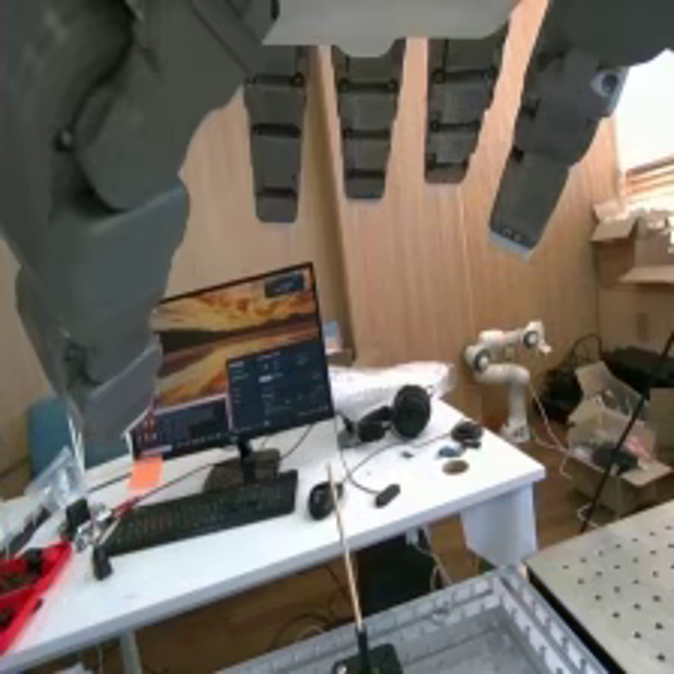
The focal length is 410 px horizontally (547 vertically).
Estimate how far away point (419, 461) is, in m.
0.982
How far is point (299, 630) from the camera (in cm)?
161.8
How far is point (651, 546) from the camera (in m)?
0.504
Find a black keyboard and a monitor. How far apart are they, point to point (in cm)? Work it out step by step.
Black keyboard: pixel (185, 519), depth ≈ 93.3 cm
Monitor: pixel (248, 359), depth ≈ 109.8 cm
Difference across the image ≈ 28.7 cm
Depth difference = 109.8 - 93.3 = 16.5 cm
Total distance = sqrt(difference across the image^2 + depth difference^2) = sqrt(28.7^2 + 16.5^2) = 33.1 cm
